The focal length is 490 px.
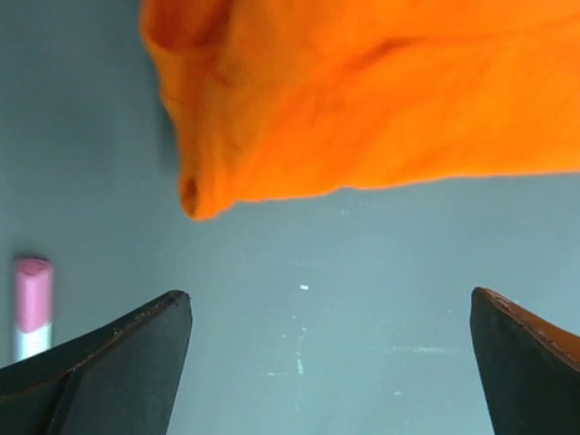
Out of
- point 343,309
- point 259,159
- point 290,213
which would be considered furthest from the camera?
point 343,309

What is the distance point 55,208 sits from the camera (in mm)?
188

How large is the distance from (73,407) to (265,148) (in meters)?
0.105

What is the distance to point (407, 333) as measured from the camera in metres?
0.268

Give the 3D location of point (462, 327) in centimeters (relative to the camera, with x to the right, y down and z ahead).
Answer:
(10.2, 6.5, 27.5)

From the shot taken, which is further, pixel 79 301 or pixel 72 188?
pixel 79 301

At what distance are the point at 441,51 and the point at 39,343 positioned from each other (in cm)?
20.1

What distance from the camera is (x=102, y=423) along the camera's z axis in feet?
0.309

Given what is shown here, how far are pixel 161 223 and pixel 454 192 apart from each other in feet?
0.421

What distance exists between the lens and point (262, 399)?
0.913 feet

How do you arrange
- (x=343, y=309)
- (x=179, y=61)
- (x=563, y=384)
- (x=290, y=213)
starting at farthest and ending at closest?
(x=343, y=309) > (x=290, y=213) > (x=179, y=61) > (x=563, y=384)

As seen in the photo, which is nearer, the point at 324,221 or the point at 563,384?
the point at 563,384

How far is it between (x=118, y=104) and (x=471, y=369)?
25.9cm

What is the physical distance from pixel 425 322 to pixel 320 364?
6.4 centimetres

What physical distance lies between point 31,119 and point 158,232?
60 millimetres

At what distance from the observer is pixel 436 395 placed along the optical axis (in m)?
0.312

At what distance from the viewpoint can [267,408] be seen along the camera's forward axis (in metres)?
0.284

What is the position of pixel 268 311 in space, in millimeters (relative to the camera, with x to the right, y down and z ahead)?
(-10, 47, 239)

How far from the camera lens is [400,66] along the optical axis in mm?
163

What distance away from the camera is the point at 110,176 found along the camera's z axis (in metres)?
0.184

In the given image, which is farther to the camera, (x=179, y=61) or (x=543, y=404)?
(x=179, y=61)

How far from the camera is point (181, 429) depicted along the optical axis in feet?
0.920

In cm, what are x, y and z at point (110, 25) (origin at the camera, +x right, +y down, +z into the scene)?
(-5.5, -5.9, 15.6)
